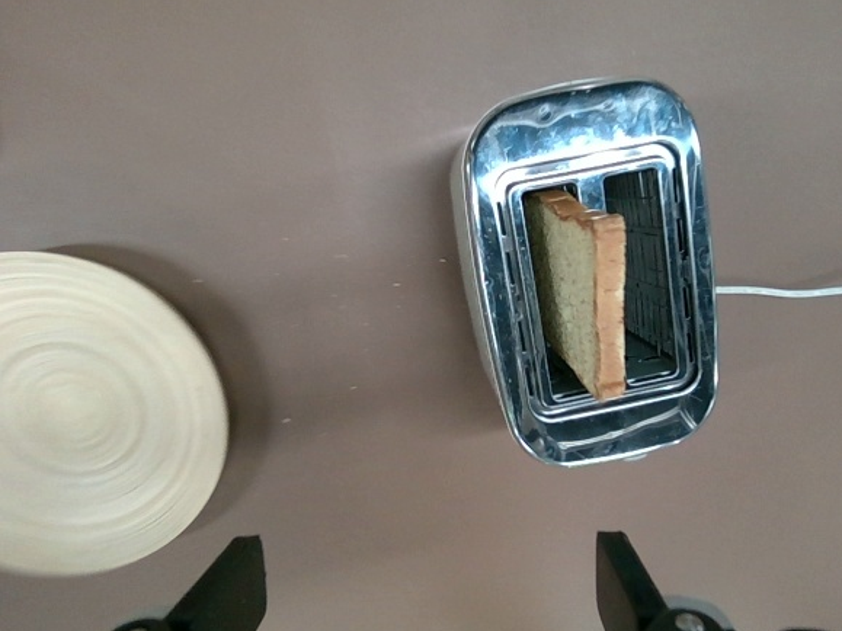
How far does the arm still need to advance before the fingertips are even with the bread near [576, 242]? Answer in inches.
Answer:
6.7 in
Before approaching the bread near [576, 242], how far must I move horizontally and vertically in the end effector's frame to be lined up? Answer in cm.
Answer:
7.4 cm to the right, 9.6 cm up
